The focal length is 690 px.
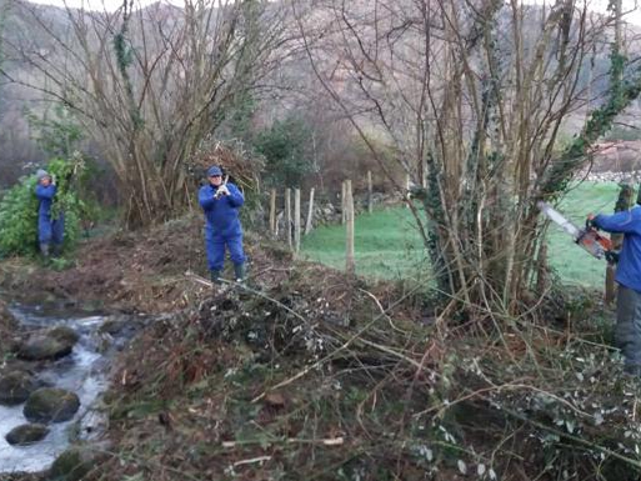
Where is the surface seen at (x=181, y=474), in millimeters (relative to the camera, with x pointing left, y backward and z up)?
(962, -4780, -1621)

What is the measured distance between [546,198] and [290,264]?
465cm

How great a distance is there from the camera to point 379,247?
1775 centimetres

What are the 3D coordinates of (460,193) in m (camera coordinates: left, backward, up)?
(-1.35, -6.67, 0.46)

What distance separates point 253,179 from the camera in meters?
14.2

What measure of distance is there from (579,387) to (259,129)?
56.0ft

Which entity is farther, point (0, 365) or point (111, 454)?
point (0, 365)

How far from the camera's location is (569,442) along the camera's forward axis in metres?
4.86

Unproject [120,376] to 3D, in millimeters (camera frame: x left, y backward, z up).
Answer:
(1876, -6458, -1278)

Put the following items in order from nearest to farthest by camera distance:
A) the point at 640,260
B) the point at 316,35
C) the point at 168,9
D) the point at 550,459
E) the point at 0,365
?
the point at 550,459 < the point at 640,260 < the point at 0,365 < the point at 316,35 < the point at 168,9

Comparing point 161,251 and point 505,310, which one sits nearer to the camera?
point 505,310

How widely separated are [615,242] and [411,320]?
284 cm

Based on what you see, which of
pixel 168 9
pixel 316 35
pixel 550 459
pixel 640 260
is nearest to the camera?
pixel 550 459

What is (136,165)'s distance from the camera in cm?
1357

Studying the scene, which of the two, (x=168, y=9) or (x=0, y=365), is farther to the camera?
(x=168, y=9)

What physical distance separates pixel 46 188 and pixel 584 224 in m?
9.26

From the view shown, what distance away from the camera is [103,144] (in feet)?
46.5

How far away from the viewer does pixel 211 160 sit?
43.9 ft

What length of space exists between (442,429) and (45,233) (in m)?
9.59

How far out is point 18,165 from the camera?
20.9 m

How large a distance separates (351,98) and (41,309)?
7.73m

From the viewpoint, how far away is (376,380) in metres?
5.55

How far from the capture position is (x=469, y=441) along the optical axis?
506 cm
